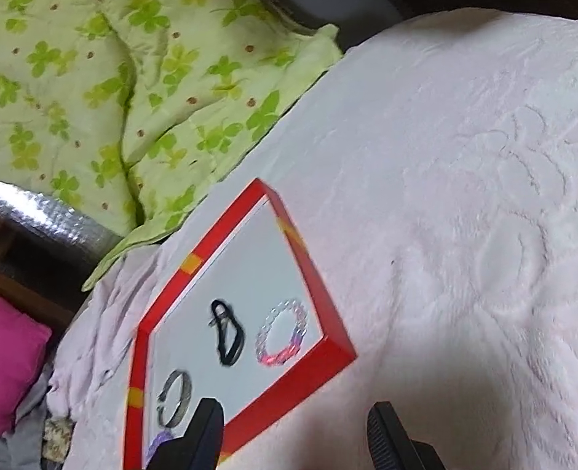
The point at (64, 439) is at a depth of sixty-five centimetres.
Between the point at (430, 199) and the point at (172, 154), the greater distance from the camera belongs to the point at (172, 154).
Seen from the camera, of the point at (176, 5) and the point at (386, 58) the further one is the point at (176, 5).
